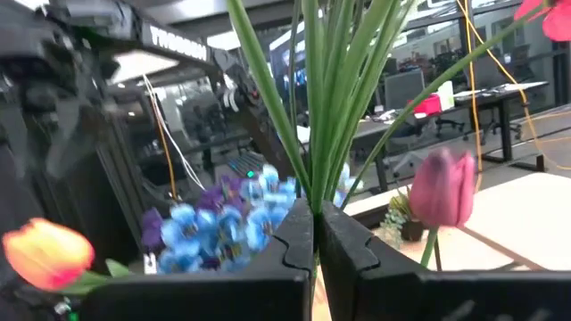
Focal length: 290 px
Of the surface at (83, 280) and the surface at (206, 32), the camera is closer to the surface at (83, 280).
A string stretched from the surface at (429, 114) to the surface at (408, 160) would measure 119.2 cm.
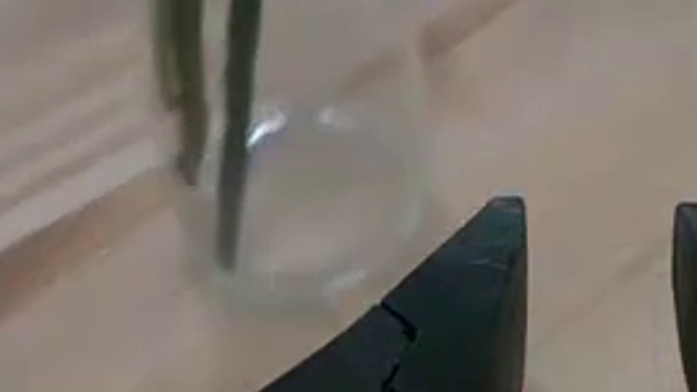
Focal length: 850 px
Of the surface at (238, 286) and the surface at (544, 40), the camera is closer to the surface at (238, 286).
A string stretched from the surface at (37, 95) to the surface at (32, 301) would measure 5.5 cm.
